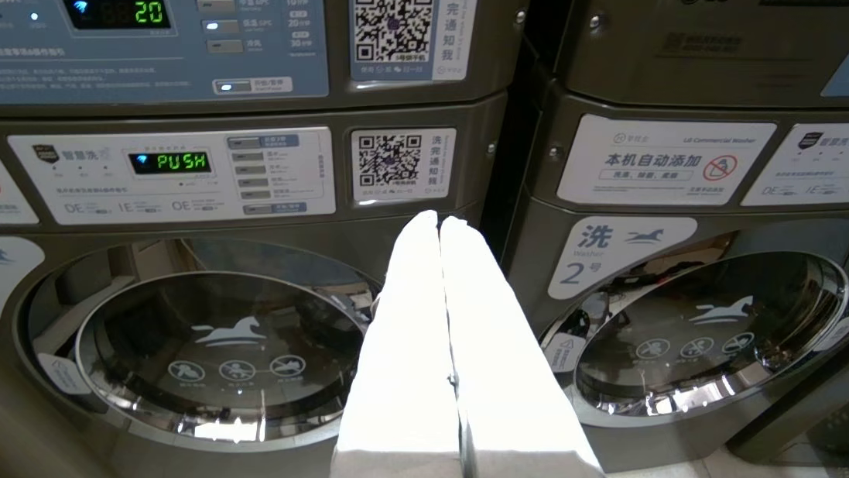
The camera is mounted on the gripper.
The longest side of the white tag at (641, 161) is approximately 19 cm.
